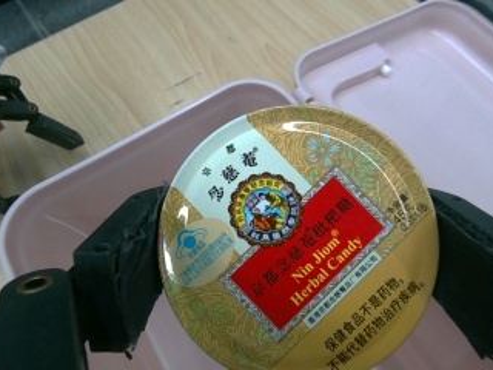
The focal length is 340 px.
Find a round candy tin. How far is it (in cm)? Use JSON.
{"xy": [299, 242], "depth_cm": 7.6}
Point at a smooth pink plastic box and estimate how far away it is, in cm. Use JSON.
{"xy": [482, 113], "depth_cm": 22.3}
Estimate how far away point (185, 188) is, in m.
0.08
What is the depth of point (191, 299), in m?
0.08
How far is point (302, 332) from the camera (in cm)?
7.5
